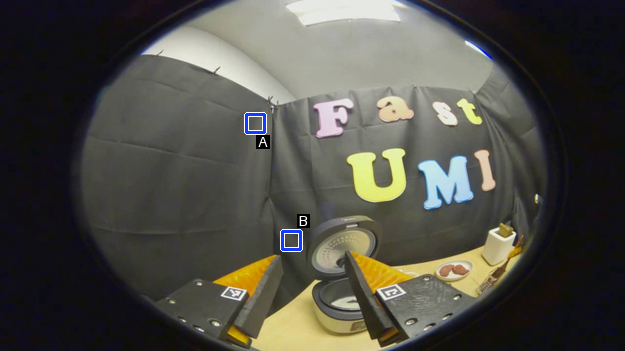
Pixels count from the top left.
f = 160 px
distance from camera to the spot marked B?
0.934 metres
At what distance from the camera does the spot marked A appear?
1.089 metres
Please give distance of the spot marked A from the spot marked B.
1.001 metres
